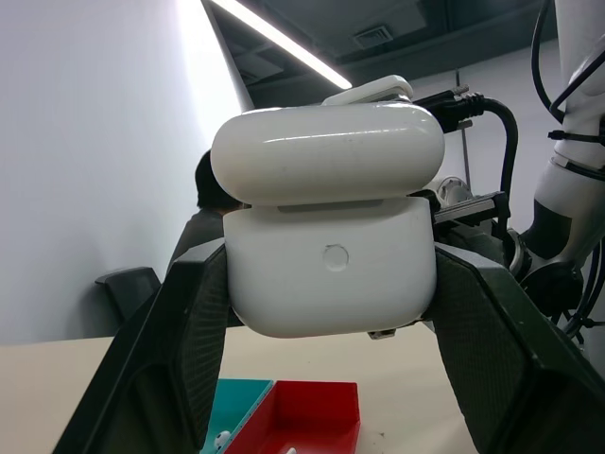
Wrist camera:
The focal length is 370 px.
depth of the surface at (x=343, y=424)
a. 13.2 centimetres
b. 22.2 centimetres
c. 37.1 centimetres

c

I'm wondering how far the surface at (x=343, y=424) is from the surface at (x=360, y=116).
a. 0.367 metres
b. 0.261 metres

a

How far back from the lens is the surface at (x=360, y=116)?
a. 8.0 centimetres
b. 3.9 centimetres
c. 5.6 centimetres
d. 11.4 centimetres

a

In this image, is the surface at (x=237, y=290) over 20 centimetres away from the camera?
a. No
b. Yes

a

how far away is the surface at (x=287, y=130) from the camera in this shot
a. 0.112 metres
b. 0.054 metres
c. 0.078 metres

c

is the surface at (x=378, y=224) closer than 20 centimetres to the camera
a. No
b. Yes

b

